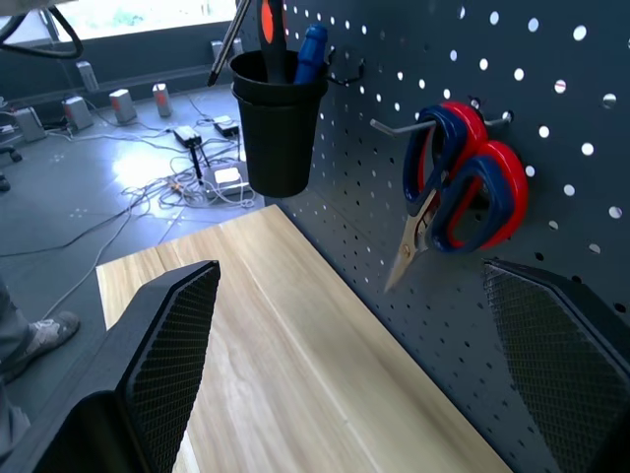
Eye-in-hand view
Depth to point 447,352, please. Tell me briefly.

Roughly 14.7 in.

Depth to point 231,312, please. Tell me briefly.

Roughly 19.1 in.

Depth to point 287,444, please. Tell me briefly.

Roughly 14.1 in.

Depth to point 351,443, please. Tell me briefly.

Roughly 14.1 in.

